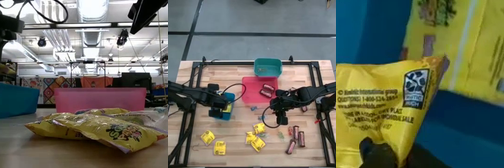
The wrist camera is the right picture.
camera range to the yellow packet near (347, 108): 104 mm
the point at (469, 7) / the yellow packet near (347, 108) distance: 119 mm
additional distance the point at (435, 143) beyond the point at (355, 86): 124 mm
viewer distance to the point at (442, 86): 205 mm
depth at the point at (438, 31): 201 mm
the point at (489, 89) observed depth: 203 mm
